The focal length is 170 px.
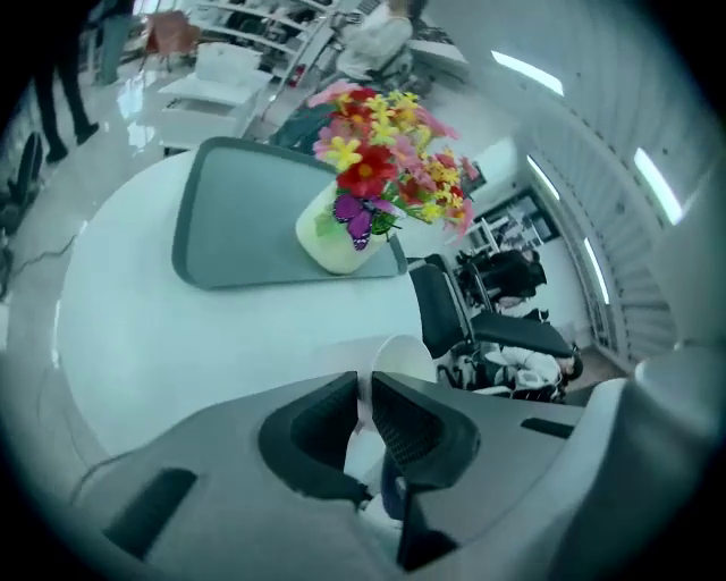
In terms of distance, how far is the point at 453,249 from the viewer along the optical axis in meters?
2.915

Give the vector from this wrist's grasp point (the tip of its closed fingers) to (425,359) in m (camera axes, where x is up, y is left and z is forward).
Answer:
(-0.008, -0.048, 0.032)

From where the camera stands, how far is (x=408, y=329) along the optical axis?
289 mm

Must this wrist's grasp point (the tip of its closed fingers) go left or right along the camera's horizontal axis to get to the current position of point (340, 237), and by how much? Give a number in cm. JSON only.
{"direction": "left", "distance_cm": 3.0}

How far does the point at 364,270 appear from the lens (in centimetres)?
25.5

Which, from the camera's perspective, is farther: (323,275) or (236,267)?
(323,275)

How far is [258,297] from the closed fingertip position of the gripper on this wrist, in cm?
12.9

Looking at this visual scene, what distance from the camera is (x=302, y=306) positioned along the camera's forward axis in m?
0.183

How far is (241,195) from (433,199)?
0.215 m

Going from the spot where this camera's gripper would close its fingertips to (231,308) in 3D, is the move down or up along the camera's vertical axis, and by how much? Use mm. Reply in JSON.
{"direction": "up", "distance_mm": 37}

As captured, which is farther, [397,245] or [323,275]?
[397,245]

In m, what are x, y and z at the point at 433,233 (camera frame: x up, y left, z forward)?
(0.917, -1.142, 2.565)

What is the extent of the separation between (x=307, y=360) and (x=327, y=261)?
10.9 cm

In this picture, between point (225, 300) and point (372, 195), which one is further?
point (225, 300)

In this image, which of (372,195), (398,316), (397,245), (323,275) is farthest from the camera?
(397,245)

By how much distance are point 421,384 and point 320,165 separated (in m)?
0.366

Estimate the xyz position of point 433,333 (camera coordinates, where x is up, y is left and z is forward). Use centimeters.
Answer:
(-18.1, -30.0, 68.2)

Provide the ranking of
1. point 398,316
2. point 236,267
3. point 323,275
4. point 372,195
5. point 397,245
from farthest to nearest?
point 397,245
point 398,316
point 323,275
point 236,267
point 372,195

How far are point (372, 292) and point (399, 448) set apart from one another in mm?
207

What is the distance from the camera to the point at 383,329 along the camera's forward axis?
251 mm

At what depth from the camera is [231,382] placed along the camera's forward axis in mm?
115

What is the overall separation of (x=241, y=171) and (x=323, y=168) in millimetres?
160

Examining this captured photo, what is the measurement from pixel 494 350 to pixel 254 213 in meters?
1.671

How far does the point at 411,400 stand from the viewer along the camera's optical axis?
0.226 ft

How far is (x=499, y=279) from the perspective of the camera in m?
1.623

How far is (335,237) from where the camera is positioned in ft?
0.545

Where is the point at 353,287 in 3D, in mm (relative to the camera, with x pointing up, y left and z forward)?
(4, 13, 240)
